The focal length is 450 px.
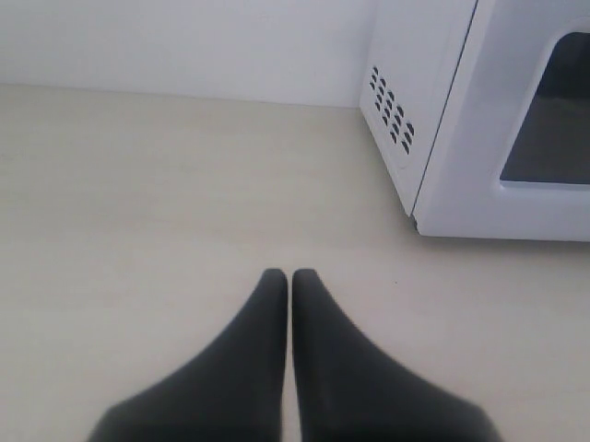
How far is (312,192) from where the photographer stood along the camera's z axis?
476mm

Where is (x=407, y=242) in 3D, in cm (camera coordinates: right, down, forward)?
(10.6, 3.9, 42.2)

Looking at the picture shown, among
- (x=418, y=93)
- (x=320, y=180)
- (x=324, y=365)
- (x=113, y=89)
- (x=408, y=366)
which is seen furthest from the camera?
(x=113, y=89)

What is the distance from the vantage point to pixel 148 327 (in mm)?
321

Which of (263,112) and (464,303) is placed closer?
(464,303)

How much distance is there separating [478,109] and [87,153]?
0.40 m

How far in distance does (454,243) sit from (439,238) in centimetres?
1.4

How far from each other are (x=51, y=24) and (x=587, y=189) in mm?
615

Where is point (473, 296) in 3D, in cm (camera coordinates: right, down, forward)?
(14.7, 7.8, 37.3)

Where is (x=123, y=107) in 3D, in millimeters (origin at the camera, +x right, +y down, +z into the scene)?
(-224, -123, 600)

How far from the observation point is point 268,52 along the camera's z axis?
0.60 meters

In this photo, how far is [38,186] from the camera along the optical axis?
44.4 centimetres

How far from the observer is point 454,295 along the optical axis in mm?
370

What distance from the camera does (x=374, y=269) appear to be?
0.39 meters

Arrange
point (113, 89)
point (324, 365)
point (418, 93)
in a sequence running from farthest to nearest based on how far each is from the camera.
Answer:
point (113, 89) > point (418, 93) > point (324, 365)

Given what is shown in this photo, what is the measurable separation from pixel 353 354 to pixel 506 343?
1.026ft

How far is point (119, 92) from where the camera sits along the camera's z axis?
0.63 metres

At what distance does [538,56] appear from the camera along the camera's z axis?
314 millimetres

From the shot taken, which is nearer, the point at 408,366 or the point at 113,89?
the point at 408,366

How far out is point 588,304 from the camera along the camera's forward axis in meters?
0.38

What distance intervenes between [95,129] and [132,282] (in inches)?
10.51

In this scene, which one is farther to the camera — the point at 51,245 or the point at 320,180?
the point at 320,180

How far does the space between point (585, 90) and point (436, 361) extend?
0.747ft
